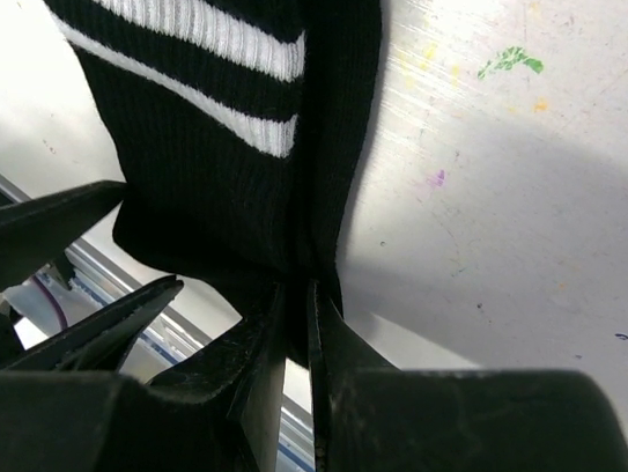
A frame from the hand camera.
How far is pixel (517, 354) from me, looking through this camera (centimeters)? 11.9 cm
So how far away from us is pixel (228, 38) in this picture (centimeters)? 8.3 cm
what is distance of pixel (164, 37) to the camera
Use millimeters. 90 mm
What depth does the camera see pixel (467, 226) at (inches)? 4.0 in
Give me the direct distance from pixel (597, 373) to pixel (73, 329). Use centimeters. 14.4 cm
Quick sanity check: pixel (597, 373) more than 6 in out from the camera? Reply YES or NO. NO
